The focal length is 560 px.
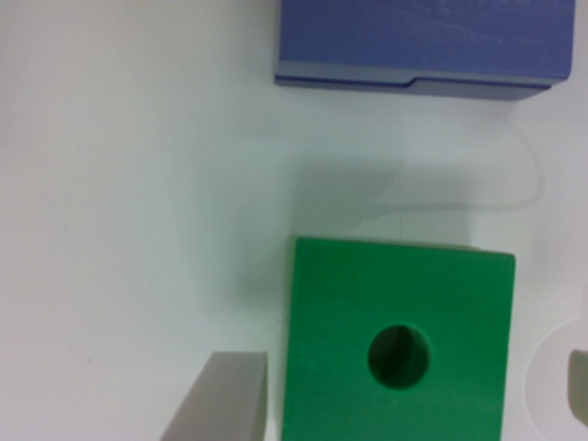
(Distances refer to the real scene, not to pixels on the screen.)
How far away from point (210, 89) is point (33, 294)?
7.8 centimetres

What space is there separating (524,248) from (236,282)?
88 mm

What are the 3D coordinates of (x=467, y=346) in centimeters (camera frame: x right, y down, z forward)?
(4.2, 3.1, 13.9)

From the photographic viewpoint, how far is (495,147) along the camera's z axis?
0.565 ft

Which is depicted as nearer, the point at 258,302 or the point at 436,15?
the point at 436,15

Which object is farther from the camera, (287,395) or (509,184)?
(509,184)

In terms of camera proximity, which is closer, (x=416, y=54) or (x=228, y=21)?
(x=416, y=54)

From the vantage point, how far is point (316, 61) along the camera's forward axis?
142 mm

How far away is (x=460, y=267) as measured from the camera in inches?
5.46

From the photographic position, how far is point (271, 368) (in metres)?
0.168

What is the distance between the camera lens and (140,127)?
164 millimetres

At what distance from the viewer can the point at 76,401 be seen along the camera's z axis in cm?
16.3

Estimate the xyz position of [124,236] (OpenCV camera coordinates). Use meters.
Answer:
(-0.050, 0.005, 0.164)

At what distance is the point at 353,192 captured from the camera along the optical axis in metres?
0.169

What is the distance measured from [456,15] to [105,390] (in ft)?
0.459

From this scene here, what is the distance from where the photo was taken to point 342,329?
0.138 m

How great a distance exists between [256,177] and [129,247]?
0.042 m

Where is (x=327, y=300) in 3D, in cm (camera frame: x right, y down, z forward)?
(0.8, 2.0, 13.7)

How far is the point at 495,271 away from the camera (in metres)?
0.139

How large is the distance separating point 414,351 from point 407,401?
1.3cm
